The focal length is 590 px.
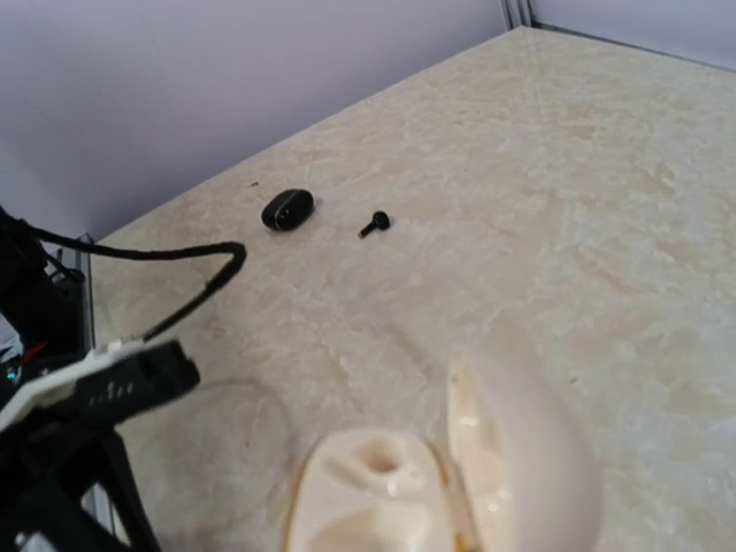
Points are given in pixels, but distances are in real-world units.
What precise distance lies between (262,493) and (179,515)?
0.193 ft

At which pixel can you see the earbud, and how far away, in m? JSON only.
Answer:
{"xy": [374, 223], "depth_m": 0.528}

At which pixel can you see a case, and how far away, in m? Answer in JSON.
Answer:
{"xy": [286, 208], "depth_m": 0.575}

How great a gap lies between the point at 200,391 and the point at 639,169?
0.405m

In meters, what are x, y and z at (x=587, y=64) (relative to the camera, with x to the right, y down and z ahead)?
(0.274, -0.258, 0.666)

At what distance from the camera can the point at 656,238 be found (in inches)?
15.81

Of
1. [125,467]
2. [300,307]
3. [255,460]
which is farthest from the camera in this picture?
[300,307]

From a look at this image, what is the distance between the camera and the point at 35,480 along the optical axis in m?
0.233

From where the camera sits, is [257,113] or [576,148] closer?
[576,148]

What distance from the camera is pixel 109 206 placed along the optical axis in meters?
0.762

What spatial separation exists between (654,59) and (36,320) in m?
0.738

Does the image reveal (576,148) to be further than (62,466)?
Yes

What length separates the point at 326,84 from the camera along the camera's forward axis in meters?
0.816

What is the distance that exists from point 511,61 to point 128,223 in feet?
1.863

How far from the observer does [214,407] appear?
41.8 centimetres

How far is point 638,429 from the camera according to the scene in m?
0.295

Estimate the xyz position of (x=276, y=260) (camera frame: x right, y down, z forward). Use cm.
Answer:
(-8.0, -1.5, 54.6)

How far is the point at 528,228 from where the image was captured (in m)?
0.460

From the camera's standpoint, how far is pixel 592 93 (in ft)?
1.980
